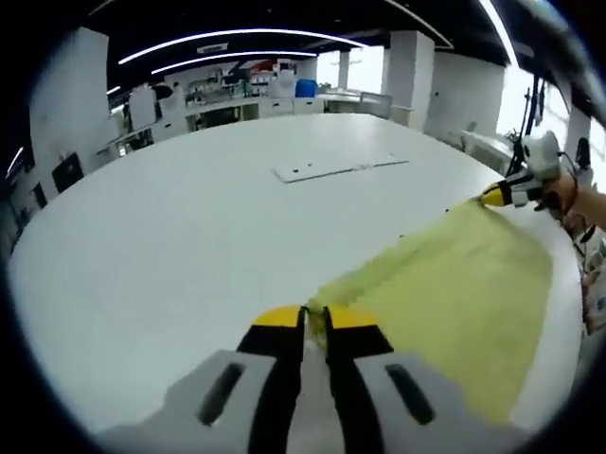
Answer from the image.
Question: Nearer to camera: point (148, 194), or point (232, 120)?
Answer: point (148, 194)

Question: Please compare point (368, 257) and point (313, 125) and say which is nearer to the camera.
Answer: point (368, 257)

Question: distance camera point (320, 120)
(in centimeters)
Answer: around 72.0 cm

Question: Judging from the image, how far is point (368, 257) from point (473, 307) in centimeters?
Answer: around 12.2 cm

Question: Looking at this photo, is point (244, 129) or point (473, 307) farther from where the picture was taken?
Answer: point (244, 129)

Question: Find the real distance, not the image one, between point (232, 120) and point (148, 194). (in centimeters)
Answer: around 289.1 cm

